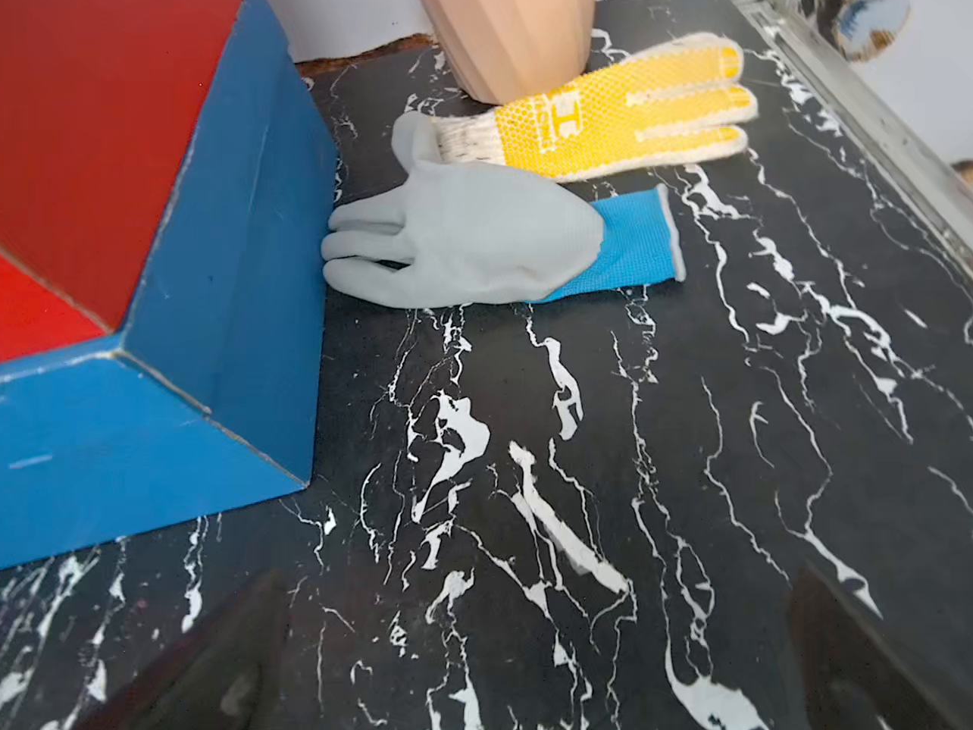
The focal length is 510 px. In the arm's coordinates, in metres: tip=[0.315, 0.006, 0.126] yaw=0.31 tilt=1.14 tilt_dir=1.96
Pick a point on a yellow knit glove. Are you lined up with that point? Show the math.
Yellow knit glove: at (649, 111)
Where the gripper would land if lowered straight down: (597, 659)
Error right in the image ~ 0.052 m
Error up in the image ~ 0.285 m
Image right, in the arm's axes = (cos(yaw), sin(yaw)) = (cos(0.31), sin(0.31)) = (0.952, 0.305)
Image up, in the arm's axes = (-sin(yaw), cos(yaw)) = (-0.305, 0.952)
Move = error right * image right + error up * image up = 0.052 * (0.952, 0.305) + 0.285 * (-0.305, 0.952) = (-0.037, 0.287) m
Target = tip + move = (0.315, 0.006) + (-0.037, 0.287) = (0.278, 0.293) m
Distance to move = sqrt((-0.037)**2 + 0.287**2) = 0.289 m
Lined up (within 0.02 m)? 0.289 >= 0.02, so no
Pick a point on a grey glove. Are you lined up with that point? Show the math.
Grey glove: at (488, 231)
Where the gripper would land if lowered straight down: (597, 659)
Error right in the image ~ -0.047 m
Error up in the image ~ 0.183 m
Image right, in the arm's axes = (cos(yaw), sin(yaw)) = (cos(0.31), sin(0.31)) = (0.952, 0.305)
Image up, in the arm's axes = (-sin(yaw), cos(yaw)) = (-0.305, 0.952)
Move = error right * image right + error up * image up = -0.047 * (0.952, 0.305) + 0.183 * (-0.305, 0.952) = (-0.101, 0.160) m
Target = tip + move = (0.315, 0.006) + (-0.101, 0.160) = (0.214, 0.166) m
Distance to move = sqrt((-0.101)**2 + 0.160**2) = 0.189 m
Lined up (within 0.02 m)? 0.189 >= 0.02, so no
